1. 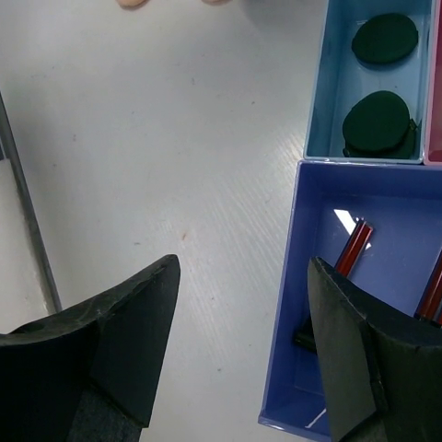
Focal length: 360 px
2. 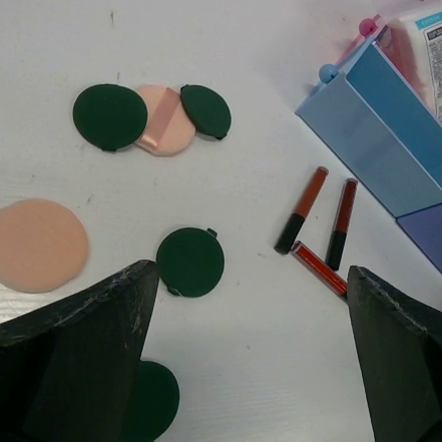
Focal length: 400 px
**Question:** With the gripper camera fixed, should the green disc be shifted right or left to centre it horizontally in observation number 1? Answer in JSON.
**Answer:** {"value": "left"}

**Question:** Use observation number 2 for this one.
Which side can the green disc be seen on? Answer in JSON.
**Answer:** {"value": "left"}

